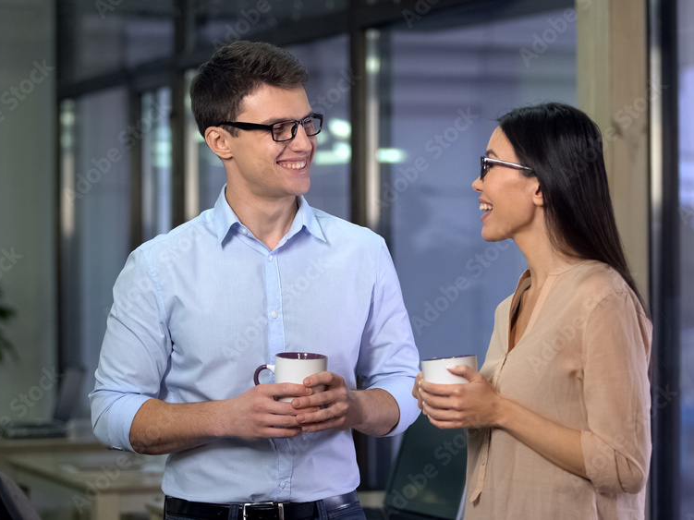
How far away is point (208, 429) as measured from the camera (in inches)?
60.2

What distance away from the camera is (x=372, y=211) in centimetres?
433

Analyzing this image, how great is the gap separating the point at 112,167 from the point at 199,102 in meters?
5.36

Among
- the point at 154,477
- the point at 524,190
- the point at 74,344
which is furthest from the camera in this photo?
the point at 74,344

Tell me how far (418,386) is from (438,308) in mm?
2491

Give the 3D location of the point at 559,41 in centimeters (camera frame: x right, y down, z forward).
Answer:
(84, -86, 348)

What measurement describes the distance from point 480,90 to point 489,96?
65mm

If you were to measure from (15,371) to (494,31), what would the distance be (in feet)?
19.2

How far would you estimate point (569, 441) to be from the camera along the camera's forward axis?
1.37 meters

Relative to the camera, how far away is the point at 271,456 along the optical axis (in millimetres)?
1625

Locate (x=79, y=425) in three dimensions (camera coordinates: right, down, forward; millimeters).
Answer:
(-1491, 924, 4980)

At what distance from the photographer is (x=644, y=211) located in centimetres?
300

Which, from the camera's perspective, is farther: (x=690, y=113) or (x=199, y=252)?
(x=690, y=113)

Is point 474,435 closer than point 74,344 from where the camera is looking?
Yes

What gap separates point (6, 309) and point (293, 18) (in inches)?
168

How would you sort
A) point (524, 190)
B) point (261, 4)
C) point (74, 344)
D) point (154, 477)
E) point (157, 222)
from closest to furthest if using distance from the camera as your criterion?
point (524, 190) → point (154, 477) → point (261, 4) → point (157, 222) → point (74, 344)

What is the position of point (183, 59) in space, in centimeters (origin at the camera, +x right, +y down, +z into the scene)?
(-106, -130, 576)

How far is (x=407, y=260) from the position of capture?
422cm

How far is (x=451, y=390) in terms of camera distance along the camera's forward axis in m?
1.42

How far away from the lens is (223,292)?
5.51ft

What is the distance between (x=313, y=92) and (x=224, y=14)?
1.21 metres

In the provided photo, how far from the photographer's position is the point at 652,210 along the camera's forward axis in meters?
3.11

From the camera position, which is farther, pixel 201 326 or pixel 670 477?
pixel 670 477
